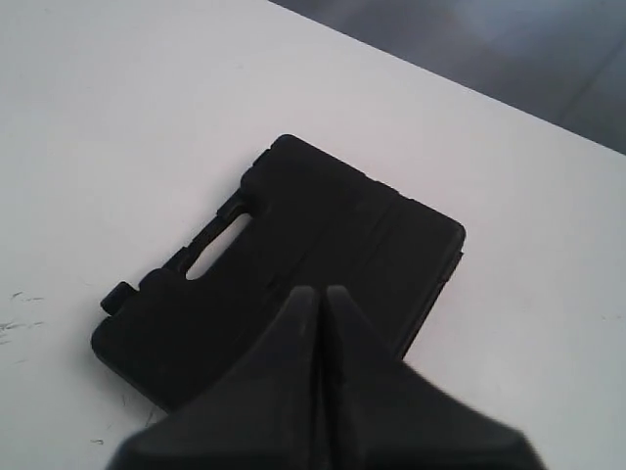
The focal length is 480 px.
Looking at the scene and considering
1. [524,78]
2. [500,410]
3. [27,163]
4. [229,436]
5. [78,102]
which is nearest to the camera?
[229,436]

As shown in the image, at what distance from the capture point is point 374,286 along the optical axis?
408mm

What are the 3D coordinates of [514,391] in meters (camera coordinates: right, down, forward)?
(0.176, 0.154, 0.425)

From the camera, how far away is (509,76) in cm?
73.4

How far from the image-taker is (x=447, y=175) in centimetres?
54.2

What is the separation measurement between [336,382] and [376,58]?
2.003 ft

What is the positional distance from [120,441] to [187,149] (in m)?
0.300

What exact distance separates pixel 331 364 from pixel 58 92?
613 mm

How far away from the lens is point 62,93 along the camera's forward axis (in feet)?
1.923

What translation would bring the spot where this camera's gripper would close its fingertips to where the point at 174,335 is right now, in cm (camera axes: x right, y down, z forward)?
(-10.9, 6.0, 25.9)

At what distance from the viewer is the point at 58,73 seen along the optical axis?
60.2 cm

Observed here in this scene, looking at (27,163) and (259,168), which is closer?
(259,168)

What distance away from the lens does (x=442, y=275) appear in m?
0.420

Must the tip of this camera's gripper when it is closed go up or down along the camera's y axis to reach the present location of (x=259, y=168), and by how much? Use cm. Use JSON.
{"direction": "up", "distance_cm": 7.9}

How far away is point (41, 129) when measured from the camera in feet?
1.827

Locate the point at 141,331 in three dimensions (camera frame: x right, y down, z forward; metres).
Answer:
(-0.134, 0.091, 0.380)

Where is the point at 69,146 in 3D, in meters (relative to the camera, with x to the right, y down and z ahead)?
(-0.271, -0.077, 0.546)

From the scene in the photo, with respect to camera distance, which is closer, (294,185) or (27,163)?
(294,185)

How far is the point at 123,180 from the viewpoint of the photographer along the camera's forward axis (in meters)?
0.523

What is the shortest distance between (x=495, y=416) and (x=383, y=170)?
0.873ft

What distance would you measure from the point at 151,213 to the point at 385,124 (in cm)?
28.7

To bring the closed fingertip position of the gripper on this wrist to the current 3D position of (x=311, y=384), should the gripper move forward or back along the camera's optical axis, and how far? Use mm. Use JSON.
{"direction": "back", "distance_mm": 40}

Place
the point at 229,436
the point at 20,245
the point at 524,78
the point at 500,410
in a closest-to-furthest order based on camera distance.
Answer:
1. the point at 229,436
2. the point at 500,410
3. the point at 20,245
4. the point at 524,78

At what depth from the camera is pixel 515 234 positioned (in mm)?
506

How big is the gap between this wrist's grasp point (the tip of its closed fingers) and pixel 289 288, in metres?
0.285

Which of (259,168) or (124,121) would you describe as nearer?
(259,168)

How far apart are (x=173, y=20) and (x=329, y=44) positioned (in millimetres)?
215
